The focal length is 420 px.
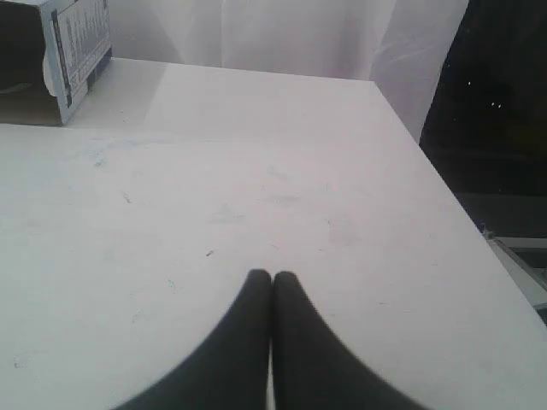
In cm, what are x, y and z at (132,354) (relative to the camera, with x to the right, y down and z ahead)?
(-8.8, 10.7, 27.0)

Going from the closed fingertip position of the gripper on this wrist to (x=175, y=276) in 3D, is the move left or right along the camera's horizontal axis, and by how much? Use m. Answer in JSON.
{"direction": "left", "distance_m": 0.074}

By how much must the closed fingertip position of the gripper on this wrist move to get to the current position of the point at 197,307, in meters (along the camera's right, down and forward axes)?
(-0.053, 0.055, 0.183)

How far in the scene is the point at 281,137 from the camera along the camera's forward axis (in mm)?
525

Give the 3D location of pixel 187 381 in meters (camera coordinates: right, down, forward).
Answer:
(-0.013, 0.030, 0.065)

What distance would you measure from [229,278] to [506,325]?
209 millimetres

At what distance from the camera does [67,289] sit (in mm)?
307

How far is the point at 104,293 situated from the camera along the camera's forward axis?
307 millimetres

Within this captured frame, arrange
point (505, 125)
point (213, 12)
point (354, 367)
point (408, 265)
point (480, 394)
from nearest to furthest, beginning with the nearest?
1. point (354, 367)
2. point (480, 394)
3. point (408, 265)
4. point (213, 12)
5. point (505, 125)

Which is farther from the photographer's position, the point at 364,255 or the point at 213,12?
the point at 213,12

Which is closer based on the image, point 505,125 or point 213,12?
point 213,12

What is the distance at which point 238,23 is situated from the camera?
2.405 ft

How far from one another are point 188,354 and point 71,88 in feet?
1.244

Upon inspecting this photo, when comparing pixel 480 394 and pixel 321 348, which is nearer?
pixel 321 348

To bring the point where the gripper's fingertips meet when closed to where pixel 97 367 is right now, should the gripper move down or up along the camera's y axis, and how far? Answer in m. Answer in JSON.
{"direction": "down", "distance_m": 0.079}

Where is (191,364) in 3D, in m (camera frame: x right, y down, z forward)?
(-0.014, 0.030, 0.072)

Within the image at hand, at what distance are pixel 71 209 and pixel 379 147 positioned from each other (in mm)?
353

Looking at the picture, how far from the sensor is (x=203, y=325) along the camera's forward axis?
29.2cm

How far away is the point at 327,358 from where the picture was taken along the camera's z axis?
2.94 inches

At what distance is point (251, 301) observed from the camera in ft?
0.313

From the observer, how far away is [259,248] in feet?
1.175

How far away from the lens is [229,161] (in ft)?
1.534

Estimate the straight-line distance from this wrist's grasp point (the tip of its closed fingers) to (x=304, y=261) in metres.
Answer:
0.233

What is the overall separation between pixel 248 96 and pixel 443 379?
18.03 inches

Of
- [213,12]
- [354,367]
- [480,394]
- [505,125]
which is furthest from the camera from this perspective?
[505,125]

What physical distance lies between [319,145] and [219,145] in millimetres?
122

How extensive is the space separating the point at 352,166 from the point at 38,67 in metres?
0.356
